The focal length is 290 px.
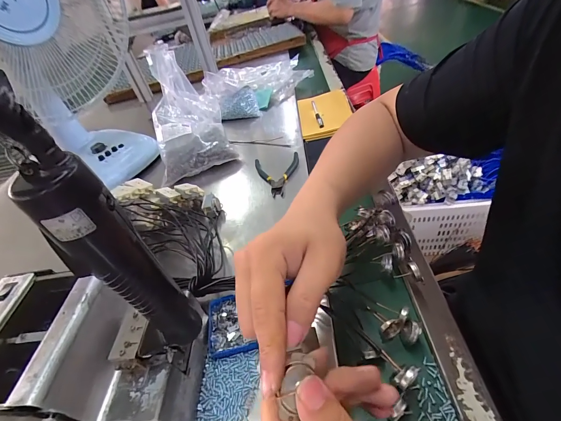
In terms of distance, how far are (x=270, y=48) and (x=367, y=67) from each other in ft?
2.098

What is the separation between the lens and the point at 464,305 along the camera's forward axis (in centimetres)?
38.3

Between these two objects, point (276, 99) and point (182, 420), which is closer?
point (182, 420)

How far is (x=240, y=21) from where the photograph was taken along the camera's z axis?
187.9 cm

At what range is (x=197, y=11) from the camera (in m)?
0.876

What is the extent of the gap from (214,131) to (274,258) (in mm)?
531

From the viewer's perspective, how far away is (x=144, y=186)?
0.492 meters

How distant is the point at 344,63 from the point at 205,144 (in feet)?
3.781

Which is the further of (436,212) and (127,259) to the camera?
(436,212)

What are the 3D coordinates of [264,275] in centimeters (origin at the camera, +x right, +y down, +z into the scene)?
(-1.0, 4.1, 18.5)

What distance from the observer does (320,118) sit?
28.97 inches

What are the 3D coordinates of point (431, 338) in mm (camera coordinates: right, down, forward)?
(168, 142, 325)

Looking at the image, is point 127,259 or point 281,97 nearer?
point 127,259

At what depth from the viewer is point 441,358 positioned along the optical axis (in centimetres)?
31.3

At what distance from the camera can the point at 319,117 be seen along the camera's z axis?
29.03 inches

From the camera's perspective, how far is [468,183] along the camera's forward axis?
1.068 metres

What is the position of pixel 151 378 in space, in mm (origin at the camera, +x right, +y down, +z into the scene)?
(-115, 149, 260)

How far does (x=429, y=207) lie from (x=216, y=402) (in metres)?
1.016

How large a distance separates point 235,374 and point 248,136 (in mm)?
655

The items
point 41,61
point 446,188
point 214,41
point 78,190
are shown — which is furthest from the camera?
point 214,41

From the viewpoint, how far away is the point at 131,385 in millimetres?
258

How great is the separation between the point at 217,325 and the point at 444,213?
1.010 metres

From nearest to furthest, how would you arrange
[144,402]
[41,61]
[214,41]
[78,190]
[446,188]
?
[78,190], [144,402], [41,61], [446,188], [214,41]
